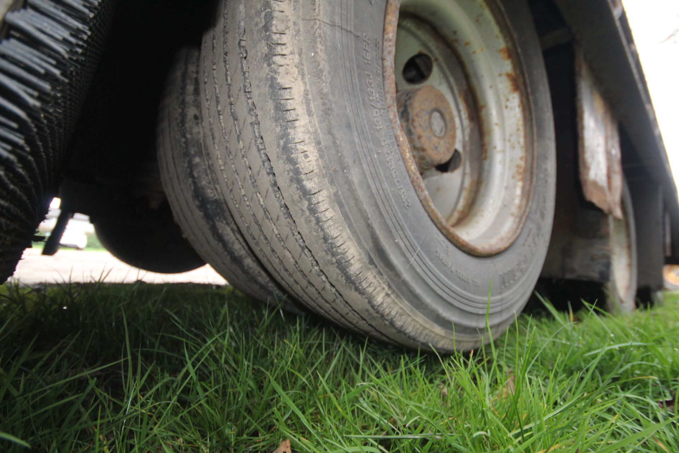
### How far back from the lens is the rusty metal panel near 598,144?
1469 mm.

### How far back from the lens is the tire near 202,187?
977 mm.

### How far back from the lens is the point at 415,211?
915 mm.

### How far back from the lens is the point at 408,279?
891 mm.

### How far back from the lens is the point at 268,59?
793 mm.

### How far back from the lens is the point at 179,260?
1759 mm.

